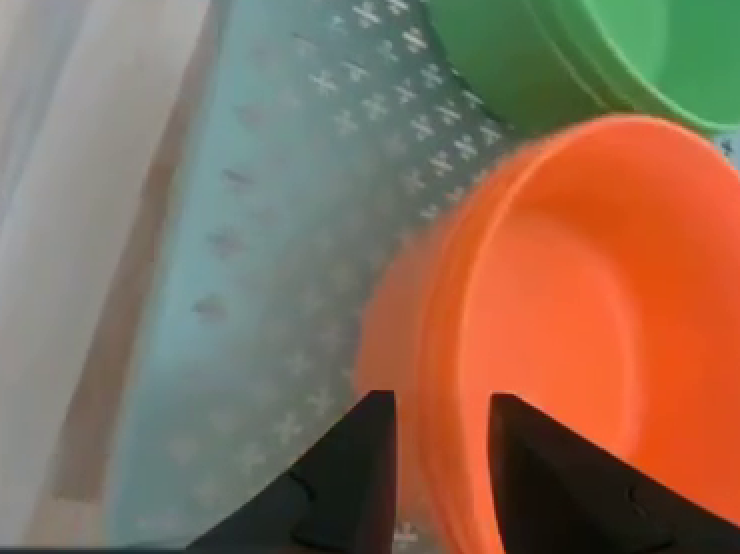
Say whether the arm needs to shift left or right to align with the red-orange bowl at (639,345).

Right

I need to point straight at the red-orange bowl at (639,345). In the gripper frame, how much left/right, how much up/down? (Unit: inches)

Right: 2.7 in, down: 1.0 in

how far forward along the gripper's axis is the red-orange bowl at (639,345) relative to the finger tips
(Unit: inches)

3.5 in

